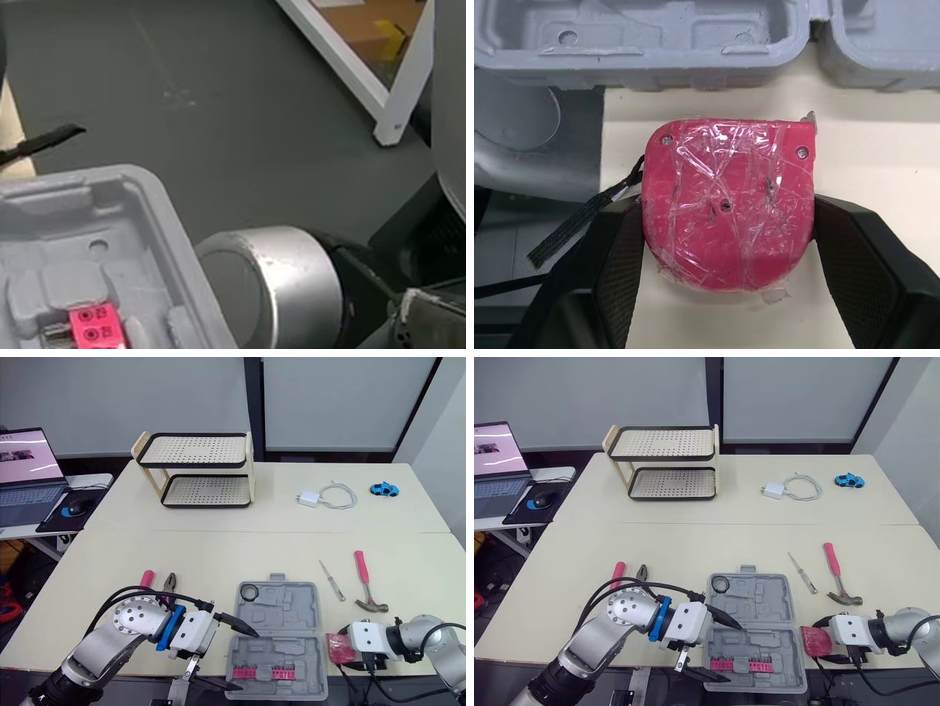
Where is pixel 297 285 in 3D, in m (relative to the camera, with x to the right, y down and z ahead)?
(0.030, 0.052, 0.329)

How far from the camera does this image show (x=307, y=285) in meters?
0.330

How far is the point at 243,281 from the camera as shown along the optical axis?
0.336m

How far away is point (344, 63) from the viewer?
1.642 m

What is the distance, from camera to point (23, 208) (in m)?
0.257

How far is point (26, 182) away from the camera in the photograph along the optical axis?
0.850 feet

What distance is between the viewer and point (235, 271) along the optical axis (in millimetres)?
341

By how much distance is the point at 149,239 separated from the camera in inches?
10.26

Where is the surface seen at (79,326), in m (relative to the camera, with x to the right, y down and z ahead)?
(-0.051, 0.051, 0.222)

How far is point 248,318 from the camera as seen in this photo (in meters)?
0.330

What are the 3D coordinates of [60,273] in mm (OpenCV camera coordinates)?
(-60, 35, 235)

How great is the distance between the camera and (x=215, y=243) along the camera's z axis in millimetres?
359
